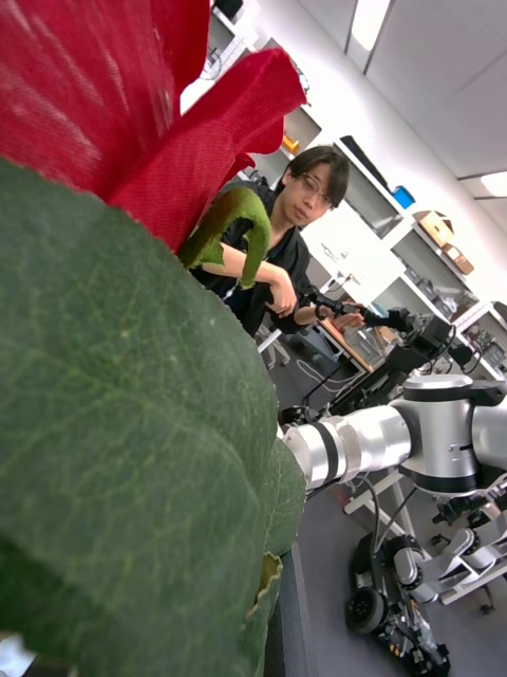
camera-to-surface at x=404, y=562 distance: 7.2 ft.
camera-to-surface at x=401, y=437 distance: 1.5 ft.
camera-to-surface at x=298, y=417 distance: 3.8 ft.
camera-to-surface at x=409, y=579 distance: 6.9 ft.
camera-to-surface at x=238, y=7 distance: 15.2 ft.
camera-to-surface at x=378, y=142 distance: 16.7 ft.
